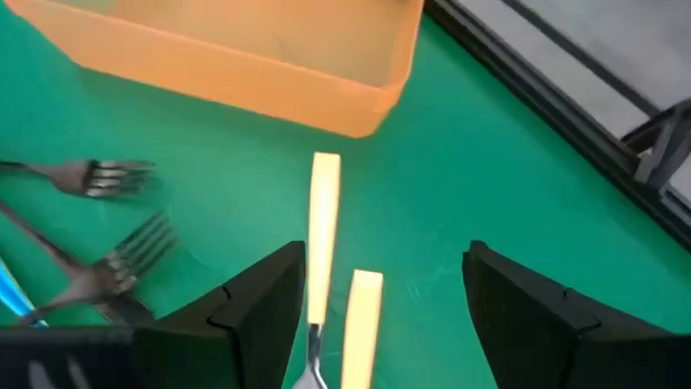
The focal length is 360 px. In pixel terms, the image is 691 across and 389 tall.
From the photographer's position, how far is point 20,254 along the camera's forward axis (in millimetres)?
222

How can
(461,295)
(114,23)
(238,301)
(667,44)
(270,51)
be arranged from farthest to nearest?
(667,44) → (270,51) → (461,295) → (114,23) → (238,301)

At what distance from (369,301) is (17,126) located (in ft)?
0.895

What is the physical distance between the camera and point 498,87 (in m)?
0.324

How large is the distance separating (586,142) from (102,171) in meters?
0.375

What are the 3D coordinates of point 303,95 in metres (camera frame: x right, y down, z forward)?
(-0.028, -0.066, 0.242)

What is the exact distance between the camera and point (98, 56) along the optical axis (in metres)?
0.253

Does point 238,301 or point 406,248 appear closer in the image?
point 238,301

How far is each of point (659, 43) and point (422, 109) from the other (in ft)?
5.751

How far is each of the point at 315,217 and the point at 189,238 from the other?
0.280 ft

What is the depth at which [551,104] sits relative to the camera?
30.4 centimetres

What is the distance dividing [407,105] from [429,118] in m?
0.022

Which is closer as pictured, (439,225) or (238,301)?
(238,301)

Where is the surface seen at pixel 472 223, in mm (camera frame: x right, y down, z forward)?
(97, 22, 272)

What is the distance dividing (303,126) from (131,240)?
0.472ft

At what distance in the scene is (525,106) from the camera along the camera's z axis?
0.319 meters

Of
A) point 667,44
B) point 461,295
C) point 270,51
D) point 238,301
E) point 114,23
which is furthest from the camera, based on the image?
point 667,44

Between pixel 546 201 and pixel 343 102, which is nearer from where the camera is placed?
pixel 343 102

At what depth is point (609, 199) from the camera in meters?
0.297

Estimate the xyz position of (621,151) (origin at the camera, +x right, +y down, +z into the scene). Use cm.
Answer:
(22.9, -3.5, 29.4)

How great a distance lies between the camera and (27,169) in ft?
0.788

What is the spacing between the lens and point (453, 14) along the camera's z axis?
319mm

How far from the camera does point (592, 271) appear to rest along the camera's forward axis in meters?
0.271
